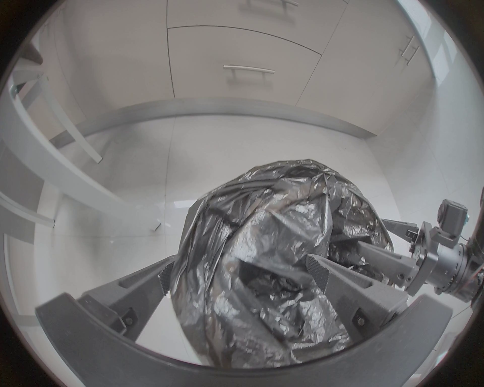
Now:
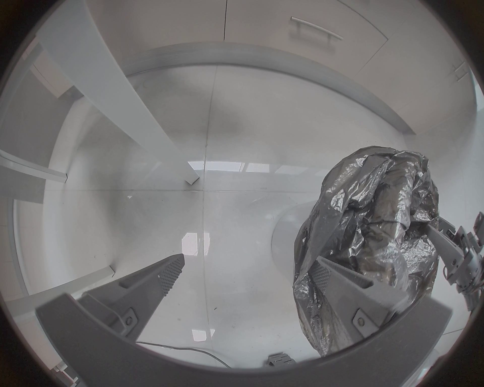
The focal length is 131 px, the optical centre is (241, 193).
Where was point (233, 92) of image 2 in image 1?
[188, 141]
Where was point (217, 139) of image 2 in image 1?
[175, 187]
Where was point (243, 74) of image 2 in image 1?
[198, 122]
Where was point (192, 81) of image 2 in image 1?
[154, 134]
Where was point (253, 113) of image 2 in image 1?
[204, 158]
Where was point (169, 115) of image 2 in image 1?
[135, 168]
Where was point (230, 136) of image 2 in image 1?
[185, 183]
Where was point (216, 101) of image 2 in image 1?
[174, 152]
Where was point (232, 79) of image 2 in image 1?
[187, 129]
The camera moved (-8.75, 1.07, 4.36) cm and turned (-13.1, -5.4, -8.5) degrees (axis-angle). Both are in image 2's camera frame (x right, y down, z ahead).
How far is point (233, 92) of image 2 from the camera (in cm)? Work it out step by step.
In image 1: (188, 141)
Lens distortion: too large to triangulate
Depth by eye ≈ 33.1 cm
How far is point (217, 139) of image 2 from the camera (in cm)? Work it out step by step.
In image 1: (175, 187)
Lens distortion: too large to triangulate
Depth by eye ≈ 29.9 cm
